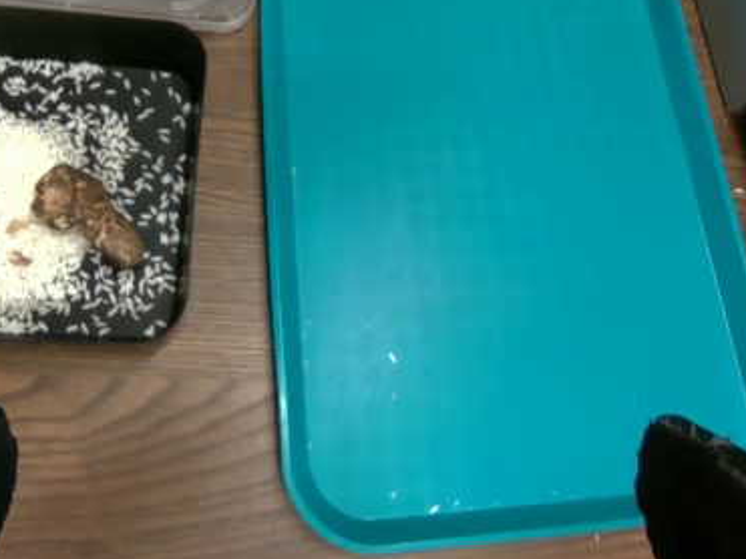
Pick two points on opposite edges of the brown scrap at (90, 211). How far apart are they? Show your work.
Actual size ≈ 6.3 cm
Opposite edges: (39, 183), (142, 241)
Apparent size = √((142 − 39)² + (241 − 183)²) = 118 px
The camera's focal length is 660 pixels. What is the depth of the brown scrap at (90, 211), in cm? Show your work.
Distance = focal length × actual size ÷ apparent size = 660 × 6.3 ÷ 118 = 35.2 cm
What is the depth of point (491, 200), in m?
0.413
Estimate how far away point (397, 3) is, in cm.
45.0
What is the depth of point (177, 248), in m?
0.372
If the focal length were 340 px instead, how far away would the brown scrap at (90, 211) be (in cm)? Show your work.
Distance = focal length × actual size ÷ apparent size = 340 × 6.3 ÷ 118 = 18.2 cm
